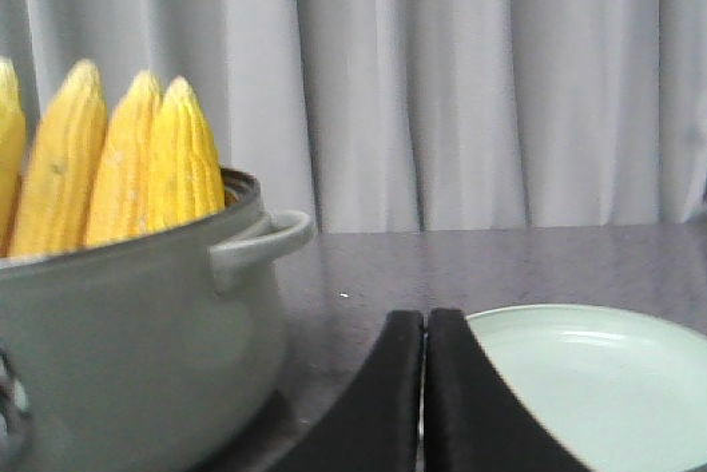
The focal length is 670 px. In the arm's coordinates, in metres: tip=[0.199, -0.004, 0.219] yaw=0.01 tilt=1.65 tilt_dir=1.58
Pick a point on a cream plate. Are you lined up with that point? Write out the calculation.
Cream plate: pixel (655, 404)
Spot straight below the gripper: below the picture
Gap right in the picture ≈ 0.125 m
Gap up in the picture ≈ 0.221 m
Picture right, in the arm's axes = (cos(yaw), sin(yaw)) = (cos(0.01), sin(0.01)) = (1.000, 0.010)
Picture up, in the arm's axes = (-sin(yaw), cos(yaw)) = (-0.010, 1.000)
Move = gap right × picture right + gap up × picture up = 0.125 × (1.000, 0.010) + 0.221 × (-0.010, 1.000) = (0.123, 0.222) m
Target = tip + move = (0.199, -0.004) + (0.123, 0.222) = (0.322, 0.218) m
Length of the move = √(0.123² + 0.222²) = 0.254 m
Lined up (within 0.02 m)? 0.254 ≥ 0.02, so no
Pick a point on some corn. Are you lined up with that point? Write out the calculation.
Corn: pixel (70, 134)
Spot straight below the gripper: below the picture
Gap right in the picture ≈ -0.234 m
Gap up in the picture ≈ 0.333 m
Picture right, in the arm's axes = (cos(yaw), sin(yaw)) = (cos(0.01), sin(0.01)) = (1.000, 0.010)
Picture up, in the arm's axes = (-sin(yaw), cos(yaw)) = (-0.010, 1.000)
Move = gap right × picture right + gap up × picture up = -0.234 × (1.000, 0.010) + 0.333 × (-0.010, 1.000) = (-0.237, 0.331) m
Target = tip + move = (0.199, -0.004) + (-0.237, 0.331) = (-0.038, 0.327) m
Length of the move = √((-0.237)² + 0.331²) = 0.407 m
Lined up (within 0.02 m)? 0.407 ≥ 0.02, so no
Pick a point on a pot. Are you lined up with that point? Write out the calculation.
Pot: pixel (143, 344)
Spot straight below the gripper: below the picture
Gap right in the picture ≈ -0.130 m
Gap up in the picture ≈ 0.167 m
Picture right, in the arm's axes = (cos(yaw), sin(yaw)) = (cos(0.01), sin(0.01)) = (1.000, 0.010)
Picture up, in the arm's axes = (-sin(yaw), cos(yaw)) = (-0.010, 1.000)
Move = gap right × picture right + gap up × picture up = -0.130 × (1.000, 0.010) + 0.167 × (-0.010, 1.000) = (-0.132, 0.166) m
Target = tip + move = (0.199, -0.004) + (-0.132, 0.166) = (0.067, 0.162) m
Length of the move = √((-0.132)² + 0.166²) = 0.212 m
Lined up (within 0.02 m)? 0.212 ≥ 0.02, so no
